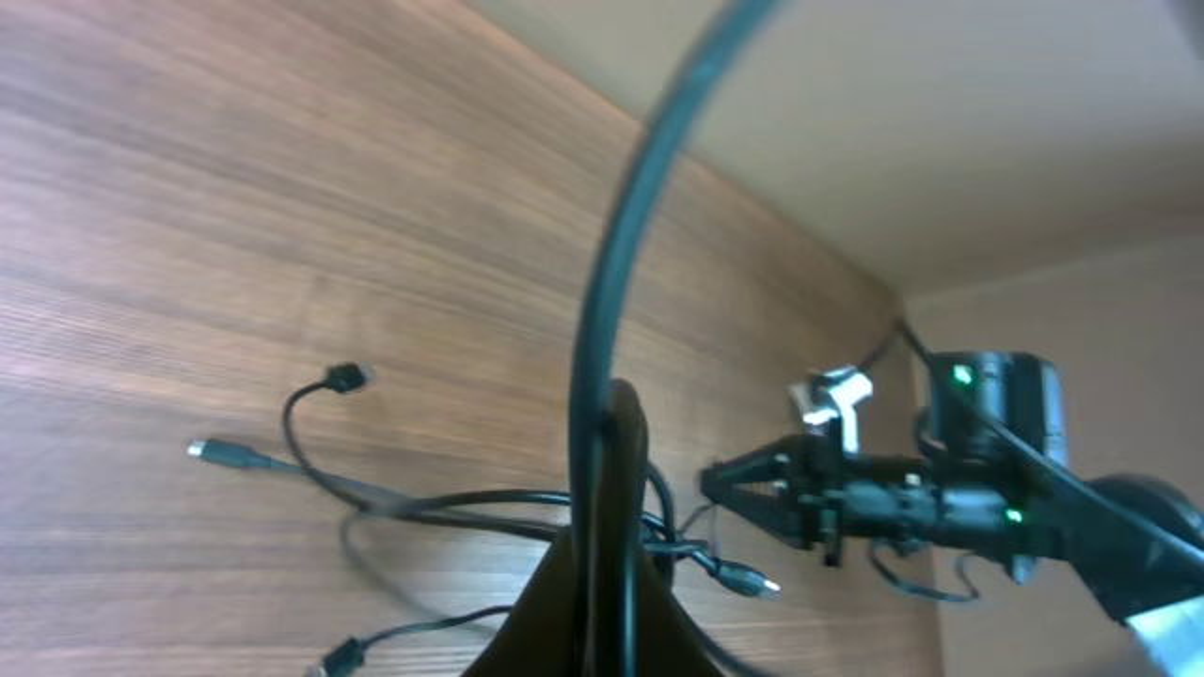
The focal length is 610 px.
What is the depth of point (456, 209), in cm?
47.8
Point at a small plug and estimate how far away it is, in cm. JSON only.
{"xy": [348, 375], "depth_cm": 39.6}
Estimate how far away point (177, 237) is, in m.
0.348
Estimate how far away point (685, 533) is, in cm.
57.4
